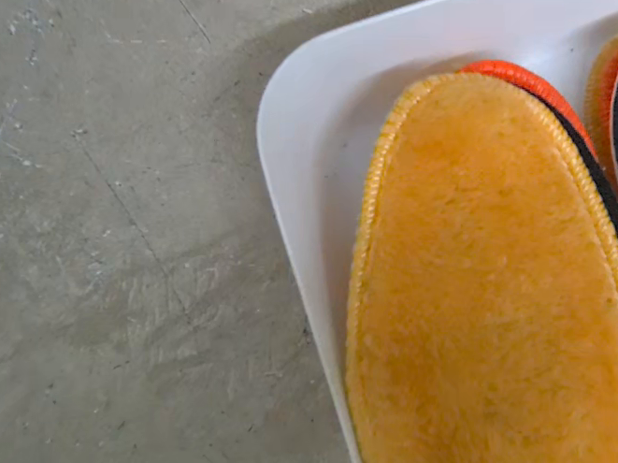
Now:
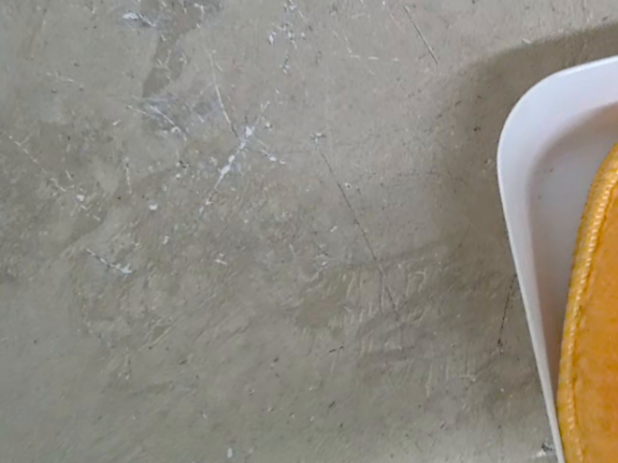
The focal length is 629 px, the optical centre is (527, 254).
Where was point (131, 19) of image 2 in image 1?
out of view
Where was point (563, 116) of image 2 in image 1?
[341, 85]
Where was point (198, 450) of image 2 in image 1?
out of view
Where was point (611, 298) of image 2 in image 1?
[395, 269]
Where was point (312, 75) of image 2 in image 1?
[66, 65]
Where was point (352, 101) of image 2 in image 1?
[115, 91]
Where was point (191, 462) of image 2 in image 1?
out of view
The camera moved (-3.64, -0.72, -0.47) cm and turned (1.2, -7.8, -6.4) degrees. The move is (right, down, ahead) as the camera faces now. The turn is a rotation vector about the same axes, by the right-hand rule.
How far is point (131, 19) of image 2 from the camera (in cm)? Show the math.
Match in image 1: out of view, so can't triangulate
Estimated depth ~ 24.0 cm
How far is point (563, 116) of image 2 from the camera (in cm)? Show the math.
Match in image 1: (341, 85)
Lens distortion: small, but non-square pixels can throw off triangulation
Estimated depth ~ 20.0 cm
